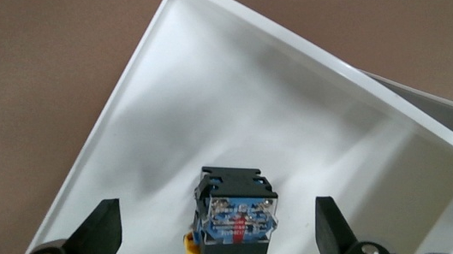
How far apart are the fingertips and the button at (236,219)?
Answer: 14 millimeters
